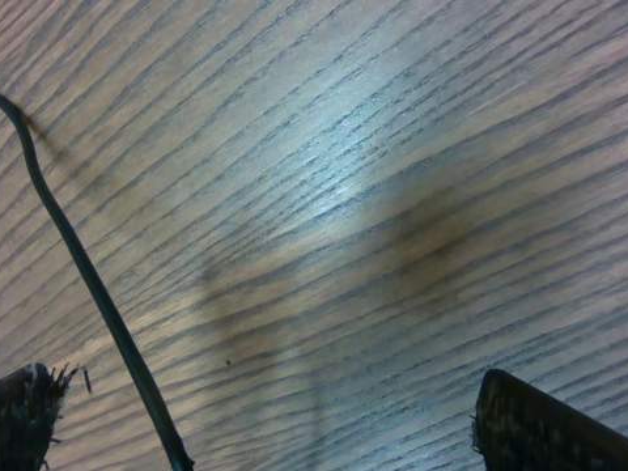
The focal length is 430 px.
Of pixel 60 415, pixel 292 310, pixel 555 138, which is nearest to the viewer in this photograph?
pixel 555 138

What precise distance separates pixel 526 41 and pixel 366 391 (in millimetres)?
124

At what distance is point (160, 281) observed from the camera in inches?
6.39

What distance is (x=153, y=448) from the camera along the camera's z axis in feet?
0.564

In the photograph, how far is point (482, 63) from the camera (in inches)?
5.31

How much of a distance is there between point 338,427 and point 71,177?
143mm

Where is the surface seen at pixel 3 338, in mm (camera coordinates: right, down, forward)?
(-142, 47, 180)

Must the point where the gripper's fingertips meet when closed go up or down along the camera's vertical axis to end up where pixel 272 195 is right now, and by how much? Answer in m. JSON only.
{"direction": "up", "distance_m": 0.049}

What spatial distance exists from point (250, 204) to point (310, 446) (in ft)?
0.305

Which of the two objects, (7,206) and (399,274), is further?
(7,206)

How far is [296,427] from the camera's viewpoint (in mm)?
159

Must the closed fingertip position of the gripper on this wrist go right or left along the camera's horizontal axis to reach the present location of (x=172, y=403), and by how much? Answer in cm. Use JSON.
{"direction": "left", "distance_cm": 4.9}

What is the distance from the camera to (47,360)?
177mm

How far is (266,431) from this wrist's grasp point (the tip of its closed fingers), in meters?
0.079

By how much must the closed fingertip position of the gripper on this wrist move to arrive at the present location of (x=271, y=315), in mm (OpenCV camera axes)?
(-7, -5, 62)

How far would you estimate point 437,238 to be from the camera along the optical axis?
14.3 centimetres

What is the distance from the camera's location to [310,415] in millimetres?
158

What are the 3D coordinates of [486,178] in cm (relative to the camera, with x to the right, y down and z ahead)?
(5.3, -1.8, 13.9)

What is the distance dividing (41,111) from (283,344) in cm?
13.6

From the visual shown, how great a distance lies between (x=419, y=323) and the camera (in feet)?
0.483

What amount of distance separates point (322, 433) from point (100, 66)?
16.4 centimetres

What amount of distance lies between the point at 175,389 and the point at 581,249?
0.151 meters

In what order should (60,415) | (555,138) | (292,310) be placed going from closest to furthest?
(555,138) < (292,310) < (60,415)

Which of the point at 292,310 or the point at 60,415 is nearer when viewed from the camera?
the point at 292,310

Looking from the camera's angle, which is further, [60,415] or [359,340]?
[60,415]

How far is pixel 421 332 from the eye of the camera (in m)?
0.147

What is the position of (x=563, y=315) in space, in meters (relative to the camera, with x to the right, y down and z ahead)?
(0.077, 0.025, 0.139)
